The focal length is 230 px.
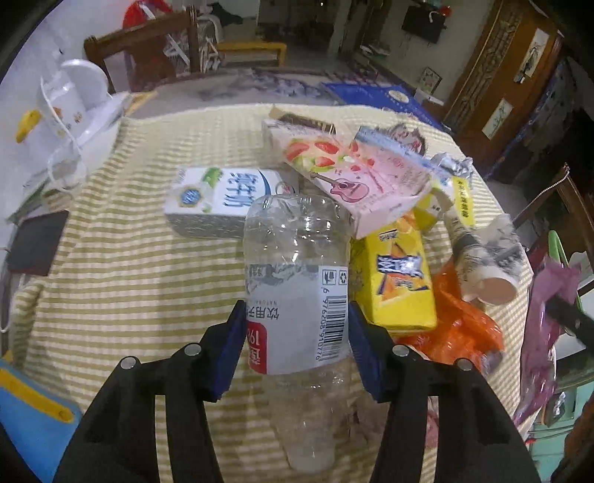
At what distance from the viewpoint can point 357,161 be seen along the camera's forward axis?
0.459 feet

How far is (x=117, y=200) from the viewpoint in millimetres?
186

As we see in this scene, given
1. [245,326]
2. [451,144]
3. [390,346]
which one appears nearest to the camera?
[390,346]

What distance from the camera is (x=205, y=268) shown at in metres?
0.177

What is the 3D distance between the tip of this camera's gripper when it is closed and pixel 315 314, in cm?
3.4

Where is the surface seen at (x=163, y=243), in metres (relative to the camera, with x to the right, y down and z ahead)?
(-0.120, -0.006, 0.180)

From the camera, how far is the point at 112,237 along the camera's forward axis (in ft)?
0.558

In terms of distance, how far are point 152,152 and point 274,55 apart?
1817 millimetres

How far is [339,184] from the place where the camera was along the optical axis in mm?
125

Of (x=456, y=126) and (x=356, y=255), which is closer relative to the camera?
(x=356, y=255)

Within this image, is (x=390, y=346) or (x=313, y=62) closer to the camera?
(x=390, y=346)

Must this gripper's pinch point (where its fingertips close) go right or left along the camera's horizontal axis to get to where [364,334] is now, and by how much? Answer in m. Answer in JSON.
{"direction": "right", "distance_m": 0.028}

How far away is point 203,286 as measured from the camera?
17.0 cm

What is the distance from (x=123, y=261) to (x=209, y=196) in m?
0.104

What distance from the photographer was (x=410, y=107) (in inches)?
16.44

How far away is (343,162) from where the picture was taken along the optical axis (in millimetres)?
140

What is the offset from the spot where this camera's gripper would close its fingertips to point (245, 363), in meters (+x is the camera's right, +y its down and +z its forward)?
(-0.037, 0.048, 0.018)

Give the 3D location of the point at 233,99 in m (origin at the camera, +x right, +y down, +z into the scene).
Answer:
(-0.112, -0.266, 0.327)

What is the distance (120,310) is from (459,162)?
433 millimetres

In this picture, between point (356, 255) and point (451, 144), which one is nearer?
point (356, 255)

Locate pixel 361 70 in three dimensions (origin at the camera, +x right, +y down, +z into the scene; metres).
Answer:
(0.972, -2.701, 2.531)

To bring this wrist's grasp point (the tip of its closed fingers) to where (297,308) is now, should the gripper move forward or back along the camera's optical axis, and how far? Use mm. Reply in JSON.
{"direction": "back", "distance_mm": 33}

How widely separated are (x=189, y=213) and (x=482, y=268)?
219 mm

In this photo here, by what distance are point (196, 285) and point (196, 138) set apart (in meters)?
0.202

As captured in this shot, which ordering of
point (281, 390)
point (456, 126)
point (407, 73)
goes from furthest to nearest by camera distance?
point (407, 73) → point (456, 126) → point (281, 390)

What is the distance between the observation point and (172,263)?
17.4 cm

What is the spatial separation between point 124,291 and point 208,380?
148mm
